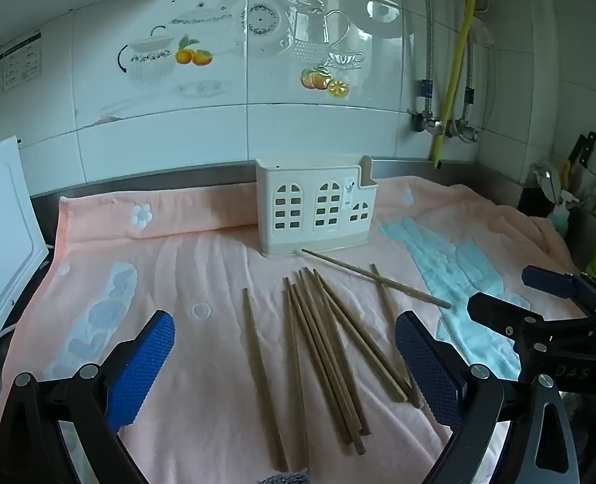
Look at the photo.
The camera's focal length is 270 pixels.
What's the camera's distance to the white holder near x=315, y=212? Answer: About 40.7 cm
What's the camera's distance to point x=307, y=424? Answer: About 20.3 cm
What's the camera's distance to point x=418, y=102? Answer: About 52.7 cm
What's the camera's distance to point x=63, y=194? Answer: About 38.0 cm
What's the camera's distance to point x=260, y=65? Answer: About 40.8 cm
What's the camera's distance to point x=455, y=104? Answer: About 52.5 cm
